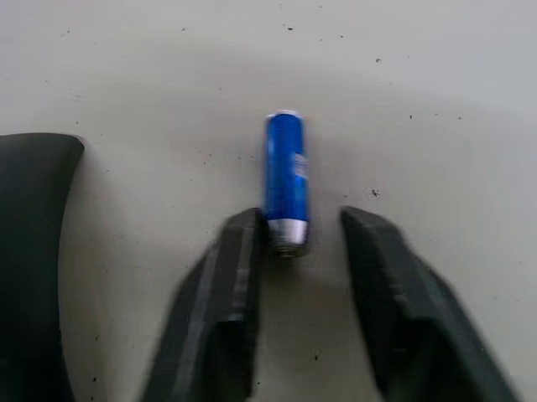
[INFO] the battery at x=285, y=180 depth value: 0.100 metres
[INFO] the battery at x=285, y=180 width across: 0.013 metres
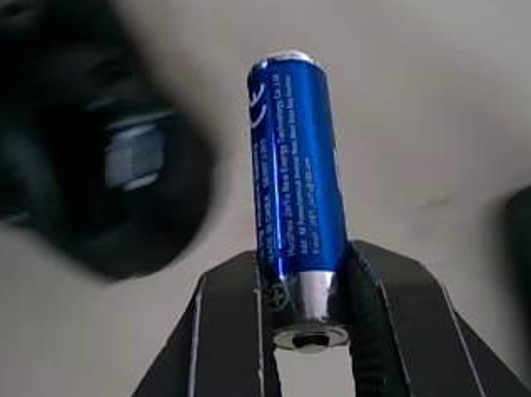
[INFO] the battery at x=289, y=190 depth value: 0.102 metres
